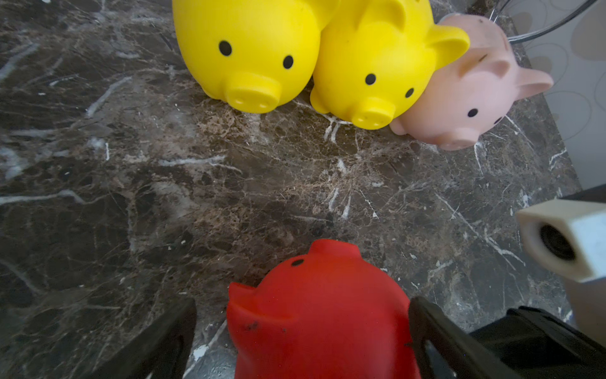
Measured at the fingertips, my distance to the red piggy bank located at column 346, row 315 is 21 mm.
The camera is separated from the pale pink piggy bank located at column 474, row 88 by 176 mm.
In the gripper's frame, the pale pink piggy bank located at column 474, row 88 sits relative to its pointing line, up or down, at 78 mm up.
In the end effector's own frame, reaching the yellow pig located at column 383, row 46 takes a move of 56 mm right, 104 mm up and 106 mm forward.
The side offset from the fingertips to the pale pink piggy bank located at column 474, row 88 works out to 145 mm right.
